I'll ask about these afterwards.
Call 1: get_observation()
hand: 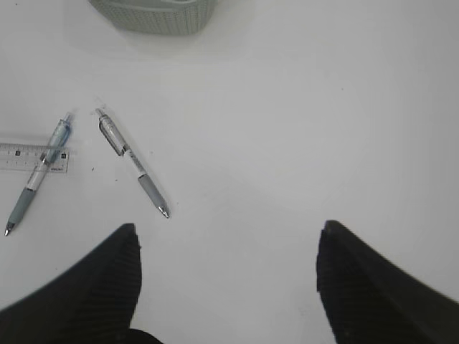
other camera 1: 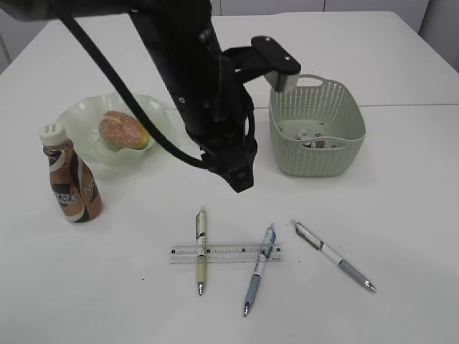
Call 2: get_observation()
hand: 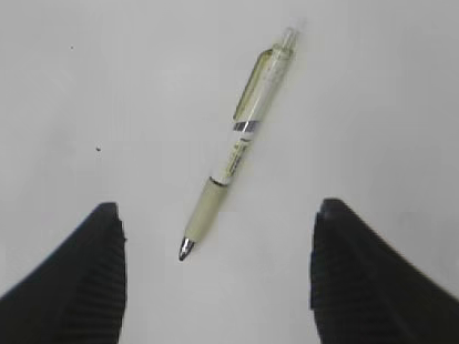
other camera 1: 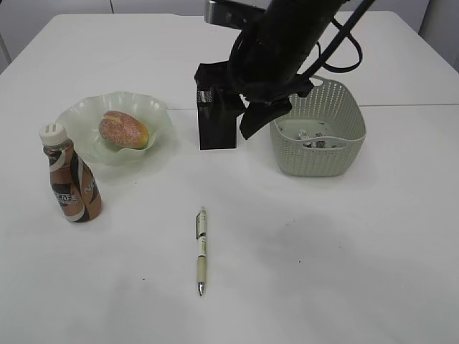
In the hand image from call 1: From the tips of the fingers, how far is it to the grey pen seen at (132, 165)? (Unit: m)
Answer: 0.300
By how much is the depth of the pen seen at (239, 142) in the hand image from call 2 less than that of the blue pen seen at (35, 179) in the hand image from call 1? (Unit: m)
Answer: 0.097
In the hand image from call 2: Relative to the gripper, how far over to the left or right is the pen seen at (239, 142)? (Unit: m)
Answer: right 0.016
